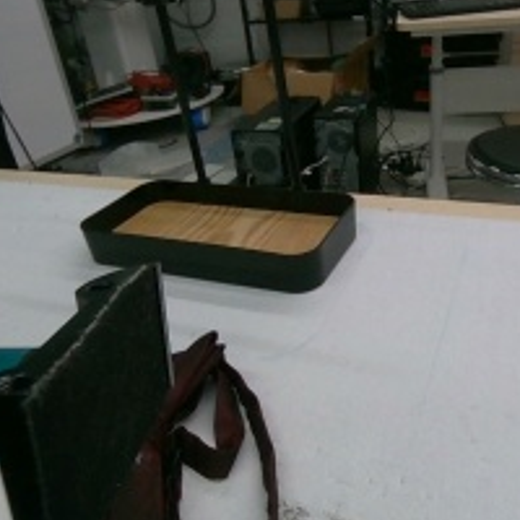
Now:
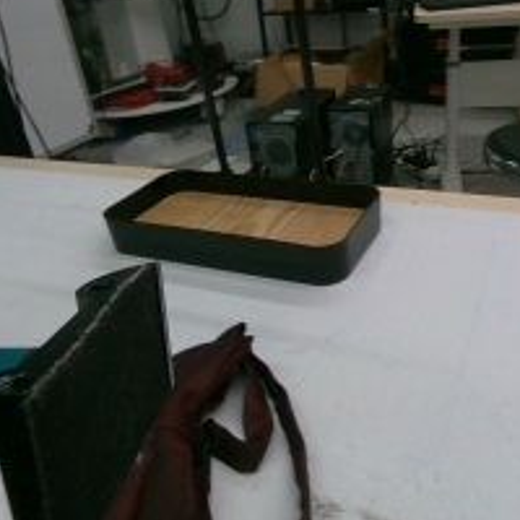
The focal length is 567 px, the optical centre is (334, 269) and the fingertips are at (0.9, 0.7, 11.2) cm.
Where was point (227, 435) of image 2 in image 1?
[198, 443]
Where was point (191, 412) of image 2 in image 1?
[162, 421]
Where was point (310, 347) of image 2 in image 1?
[283, 354]
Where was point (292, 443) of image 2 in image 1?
[262, 449]
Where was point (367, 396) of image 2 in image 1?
[338, 402]
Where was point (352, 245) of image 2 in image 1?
[326, 253]
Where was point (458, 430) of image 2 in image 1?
[426, 433]
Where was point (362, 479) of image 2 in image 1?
[330, 484]
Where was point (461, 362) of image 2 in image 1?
[431, 367]
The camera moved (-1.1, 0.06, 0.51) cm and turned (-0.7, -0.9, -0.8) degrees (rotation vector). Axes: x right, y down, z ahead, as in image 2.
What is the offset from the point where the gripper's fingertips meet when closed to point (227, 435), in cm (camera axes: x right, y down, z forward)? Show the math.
In image 1: (198, 443)
Lens distortion: small
Corrected for the turn = (198, 443) rotated by (0.7, 0.9, 0.8) degrees = (206, 433)
Disparity in x = 206 - 227 = -21 px
Pixels from centre = 206 - 334 = -128 px
Depth = (focal length * move right - pixels from centre * move ahead) / disparity = (567 * (-1.1) - (-128) * 0.51) / (-21) = (-623.7 - (-65.28)) / (-21) = -558.42 / (-21) = 26.6 cm
Right of the camera = (x - centre x) * depth / focal length = (227 - 334) * 26.6 / 567 = -5.0 cm
Down from the camera = (y - centre y) * depth / focal length = (435 - 269) * 26.6 / 567 = 7.8 cm
From the fingertips = (right, down, depth) - fingertips = (-5.0, 7.8, 26.6) - (0.9, 0.7, 11.2) = (-5.9, 7.1, 15.4) cm
Between the fingers? no
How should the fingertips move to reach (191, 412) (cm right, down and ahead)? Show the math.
In image 1: (162, 421)
Lens distortion: small
Corrected for the turn = (162, 421) rotated by (0.7, 0.9, 0.8) degrees = (170, 411)
Disparity in x = 170 - 191 = -21 px
Pixels from centre = 170 - 334 = -164 px
Depth = (focal length * move right - pixels from centre * move ahead) / disparity = (567 * (-1.1) - (-164) * 0.51) / (-21) = (-623.7 - (-83.64)) / (-21) = -540.06 / (-21) = 25.7 cm
Right of the camera = (x - centre x) * depth / focal length = (191 - 334) * 25.7 / 567 = -6.5 cm
Down from the camera = (y - centre y) * depth / focal length = (412 - 269) * 25.7 / 567 = 6.5 cm
From the fingertips = (right, down, depth) - fingertips = (-6.5, 6.5, 25.7) - (0.9, 0.7, 11.2) = (-7.4, 5.8, 14.5) cm
Between the fingers? no
